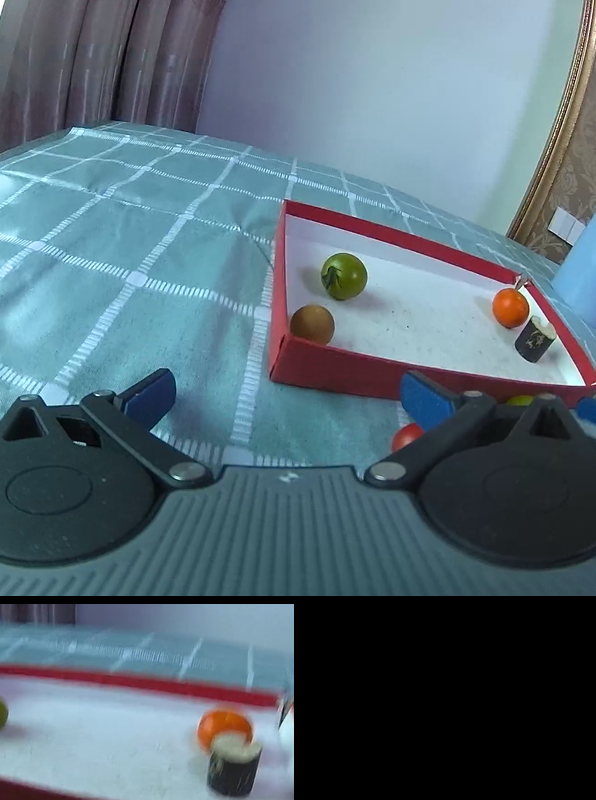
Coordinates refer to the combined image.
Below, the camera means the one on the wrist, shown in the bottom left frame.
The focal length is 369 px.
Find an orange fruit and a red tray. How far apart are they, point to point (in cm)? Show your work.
Orange fruit: pixel (223, 723), depth ~ 28.1 cm
Red tray: pixel (74, 798), depth ~ 20.0 cm
Gap in the image plane ~ 11.6 cm
Depth gap = 28.1 - 20.0 = 8.1 cm
Distance = sqrt(gap in the image plane**2 + depth gap**2) = sqrt(11.6**2 + 8.1**2) = 14.1 cm
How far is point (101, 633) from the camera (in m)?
0.675
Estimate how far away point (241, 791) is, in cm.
24.1
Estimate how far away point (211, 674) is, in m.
0.488
